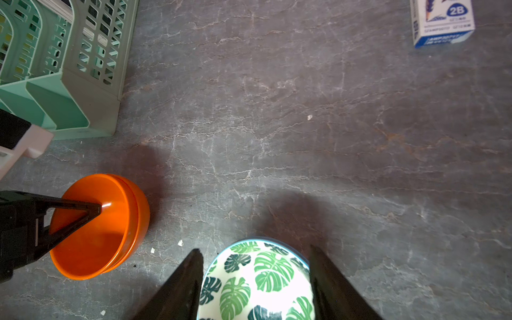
<question>In the direction the fingers point, how far is the leaf bowls @ (263, 280) ahead of the jaws?</question>
<answer>5.6 cm.</answer>
<question>From the wrist camera view, is the leaf bowls @ (263, 280) on the gripper's left side?</question>
<answer>No.</answer>
<question>For pointing straight at the leaf bowls @ (263, 280), is the needed shift up or down in the camera frame?</question>
<answer>Down.</answer>
